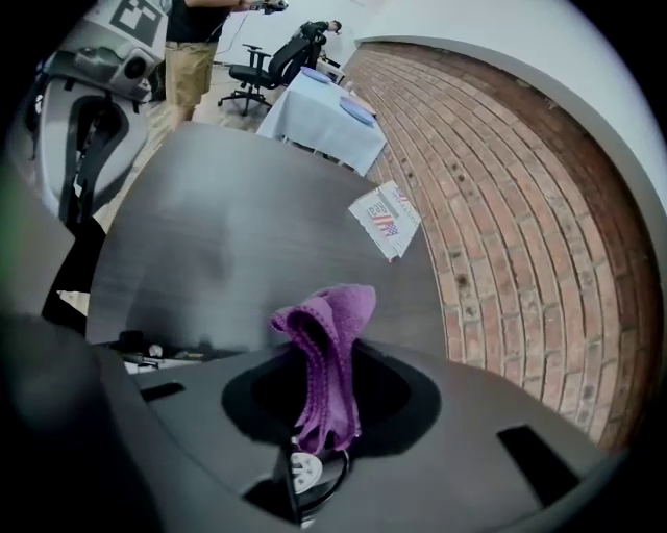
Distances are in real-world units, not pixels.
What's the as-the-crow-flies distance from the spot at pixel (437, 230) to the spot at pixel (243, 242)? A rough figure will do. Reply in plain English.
Going straight from the spot at pixel (437, 230) to the spot at pixel (243, 242) covers 60 cm.
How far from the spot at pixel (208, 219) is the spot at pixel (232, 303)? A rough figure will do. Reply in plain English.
The 3D distance between the spot at pixel (232, 303) and the spot at pixel (208, 219) comes to 14 cm.
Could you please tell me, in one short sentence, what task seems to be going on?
The gripper seems to be picking up or moving a purple cloth above a dark table.
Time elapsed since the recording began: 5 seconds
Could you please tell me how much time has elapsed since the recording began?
5 seconds
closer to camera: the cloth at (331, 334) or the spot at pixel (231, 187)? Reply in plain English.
For the cloth at (331, 334) versus the spot at pixel (231, 187), closer to the camera is the cloth at (331, 334).
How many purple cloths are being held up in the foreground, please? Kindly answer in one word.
One
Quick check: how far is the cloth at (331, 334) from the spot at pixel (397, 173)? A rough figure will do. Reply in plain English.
Going straight from the cloth at (331, 334) to the spot at pixel (397, 173) covers 85 cm.
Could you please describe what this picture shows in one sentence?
A wide-angle view shows a gripper holding a purple cloth over a dark table with a white box on it, beside a brick wall, with people, an office chair and a table covered in a pale cloth in the background.
